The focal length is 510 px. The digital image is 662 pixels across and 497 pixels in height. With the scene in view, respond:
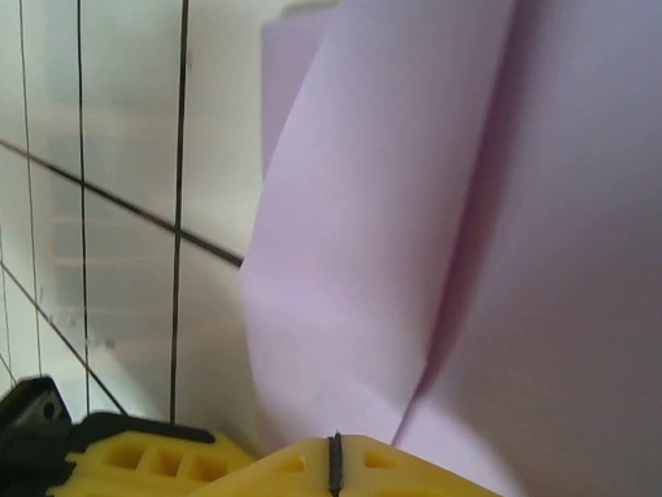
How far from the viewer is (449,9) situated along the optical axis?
3.75 inches

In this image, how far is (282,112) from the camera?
13.3 centimetres

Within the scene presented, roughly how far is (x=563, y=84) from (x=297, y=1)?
0.231 ft

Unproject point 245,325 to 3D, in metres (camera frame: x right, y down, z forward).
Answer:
(-0.026, 0.023, 0.154)

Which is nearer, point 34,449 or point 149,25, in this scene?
point 34,449

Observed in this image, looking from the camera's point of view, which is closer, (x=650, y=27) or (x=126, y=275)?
(x=650, y=27)

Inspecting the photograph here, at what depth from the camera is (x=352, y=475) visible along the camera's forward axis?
0.073 metres

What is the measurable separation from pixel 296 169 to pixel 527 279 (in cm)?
6.5

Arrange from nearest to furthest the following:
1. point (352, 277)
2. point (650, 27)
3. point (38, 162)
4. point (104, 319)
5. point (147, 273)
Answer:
1. point (650, 27)
2. point (352, 277)
3. point (147, 273)
4. point (104, 319)
5. point (38, 162)

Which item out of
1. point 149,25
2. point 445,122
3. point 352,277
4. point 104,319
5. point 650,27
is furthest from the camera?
point 104,319

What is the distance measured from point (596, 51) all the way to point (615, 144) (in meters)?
0.014

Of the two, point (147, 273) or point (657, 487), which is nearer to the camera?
point (657, 487)

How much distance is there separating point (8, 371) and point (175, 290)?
36.2 cm

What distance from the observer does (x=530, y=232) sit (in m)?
0.087

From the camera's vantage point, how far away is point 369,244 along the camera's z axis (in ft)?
0.375

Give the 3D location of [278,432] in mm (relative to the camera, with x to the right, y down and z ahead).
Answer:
(-15, 54, 146)

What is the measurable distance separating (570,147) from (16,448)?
15.3cm

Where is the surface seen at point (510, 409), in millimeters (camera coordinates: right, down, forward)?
(33, 29, 92)

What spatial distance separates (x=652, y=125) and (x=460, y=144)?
0.102ft

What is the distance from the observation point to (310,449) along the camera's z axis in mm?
82

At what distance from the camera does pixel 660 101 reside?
72 mm

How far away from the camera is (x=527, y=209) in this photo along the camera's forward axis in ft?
0.286

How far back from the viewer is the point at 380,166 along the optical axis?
11.0cm
